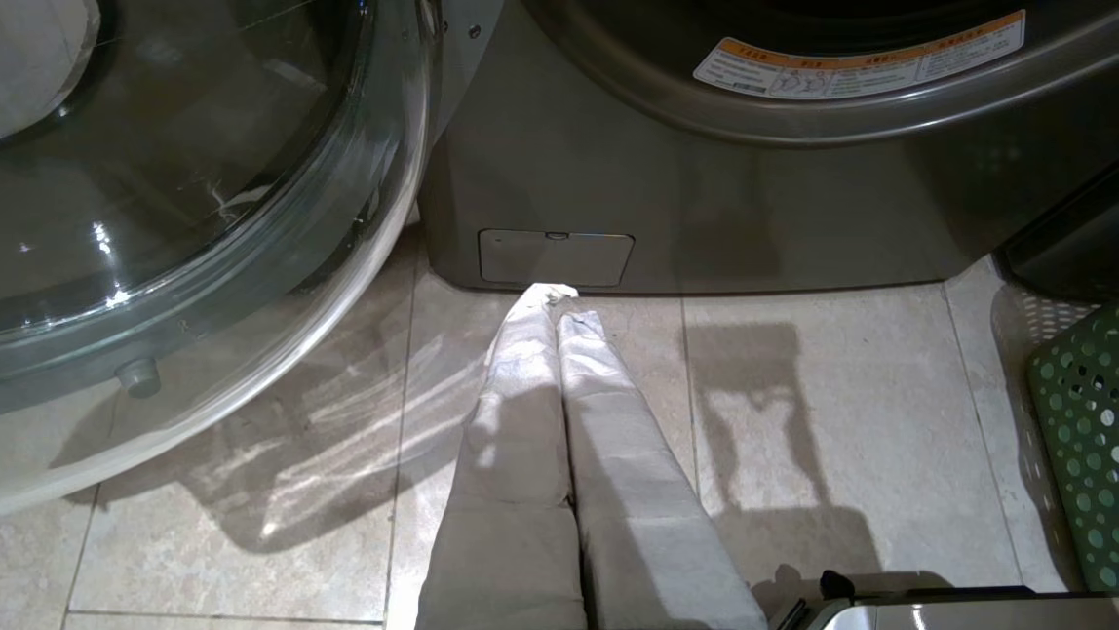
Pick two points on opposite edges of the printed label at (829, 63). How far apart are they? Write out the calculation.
True size ≈ 24.6 cm
Opposite edges: (693, 77), (1022, 45)
Apparent size = √((1022 - 693)² + (77 - 45)²) = 331 px
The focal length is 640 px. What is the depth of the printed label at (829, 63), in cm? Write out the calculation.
Distance from the camera = focal length · true size / apparent size = 640 · 24.6 / 331 = 47.6 cm
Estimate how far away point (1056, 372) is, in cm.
69.9
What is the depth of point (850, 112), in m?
0.527
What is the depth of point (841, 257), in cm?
71.9
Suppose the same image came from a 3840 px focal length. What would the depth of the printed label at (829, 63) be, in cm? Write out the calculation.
Distance from the camera = focal length · true size / apparent size = 3840 · 24.6 / 331 = 285.4 cm
